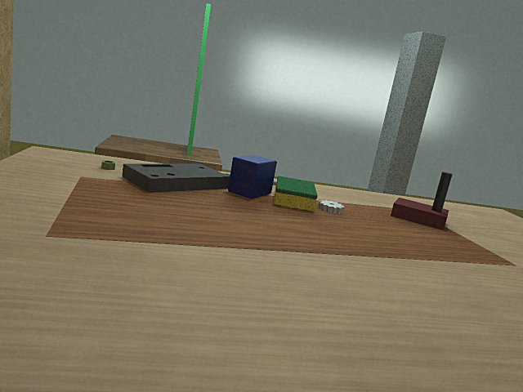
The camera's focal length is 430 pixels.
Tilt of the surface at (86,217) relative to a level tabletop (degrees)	0
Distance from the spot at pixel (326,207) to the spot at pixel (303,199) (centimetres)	4.2
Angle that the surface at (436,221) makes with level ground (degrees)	90
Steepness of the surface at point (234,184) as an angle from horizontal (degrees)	90
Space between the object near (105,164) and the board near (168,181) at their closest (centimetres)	4.0
